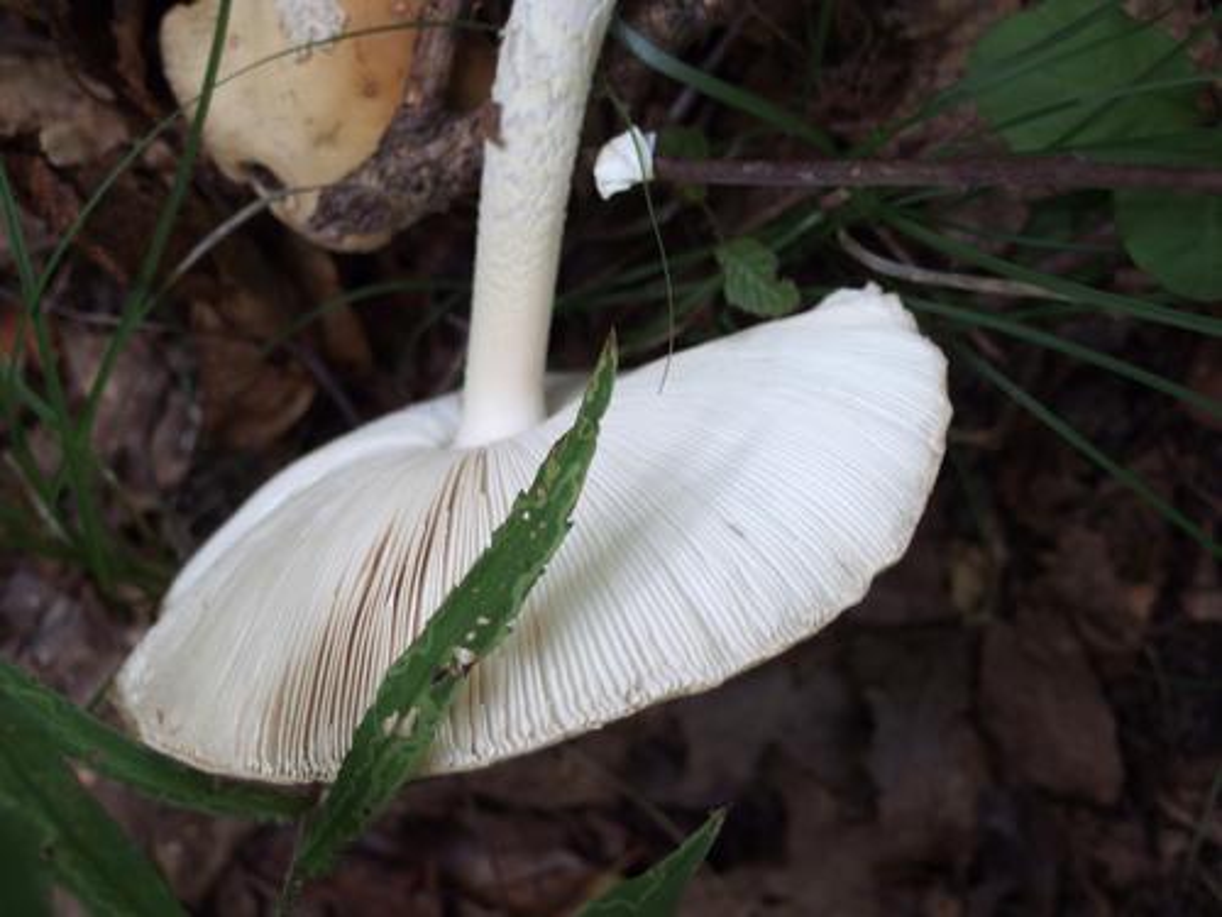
Please estimate how far the mushroom cap at (617, 595) lies from the thin twig at (939, 275). Answer in inches. Roughly is fine. Return JSON.
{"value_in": 3}
Please estimate how far the serrated green leaf at (453, 641) lies from the dry brown leaf at (1049, 710). Answer in inches. Roughly is fine. Return JSON.
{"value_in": 6}
Please estimate how far pixel (509, 189) lies from pixel (1132, 52). Answer in inches. Roughly is fine. Return JSON.
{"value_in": 4}
Please estimate how far pixel (788, 512) lies from pixel (162, 62). Answer in inches. Roughly is fine. Return JSON.
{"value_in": 5}
is the dry brown leaf at (1049, 710) more distant from the lens than the serrated green leaf at (453, 641)
Return JSON.
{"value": true}
Does the mushroom cap at (617, 595) appear deeper in the image than the thin twig at (939, 275)? Return JSON.
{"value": false}
i need the depth for pixel (162, 62)
Answer in inches. Roughly is fine. Return JSON.
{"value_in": 10}
Of pixel (788, 512) and pixel (1132, 52), which is a longer way from the camera? Return JSON.
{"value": "pixel (1132, 52)"}
